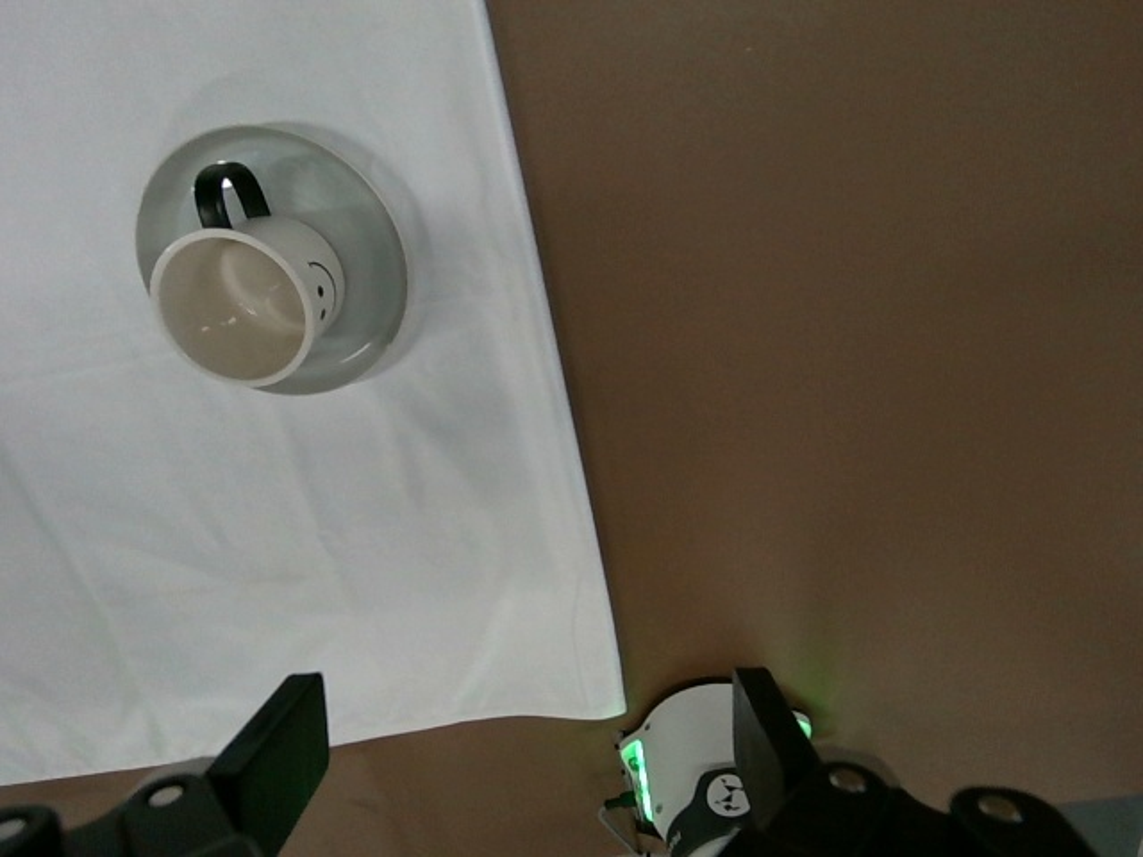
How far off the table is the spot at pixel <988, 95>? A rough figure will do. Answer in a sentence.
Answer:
Measured up from the table, the spot at pixel <988, 95> is at 0 cm.
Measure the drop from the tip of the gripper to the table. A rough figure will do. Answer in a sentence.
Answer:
The fingertips are 37 cm off the table.
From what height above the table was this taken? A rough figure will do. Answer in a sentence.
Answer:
The camera is 49 cm above the table.
